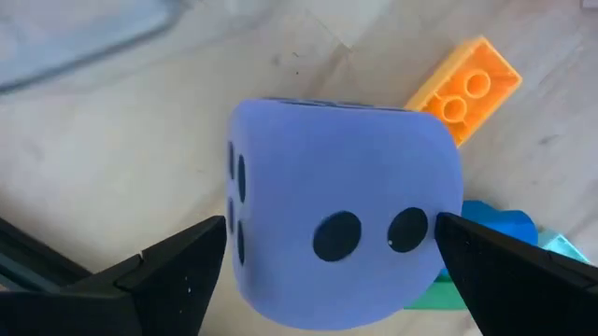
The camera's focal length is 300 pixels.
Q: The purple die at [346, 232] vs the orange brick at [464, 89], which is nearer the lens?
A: purple die
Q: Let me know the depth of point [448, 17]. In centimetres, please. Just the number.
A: 16
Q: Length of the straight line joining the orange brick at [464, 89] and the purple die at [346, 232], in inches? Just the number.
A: 4
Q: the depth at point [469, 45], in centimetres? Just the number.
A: 15
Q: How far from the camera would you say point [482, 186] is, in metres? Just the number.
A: 0.18
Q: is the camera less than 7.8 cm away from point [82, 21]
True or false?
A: False.
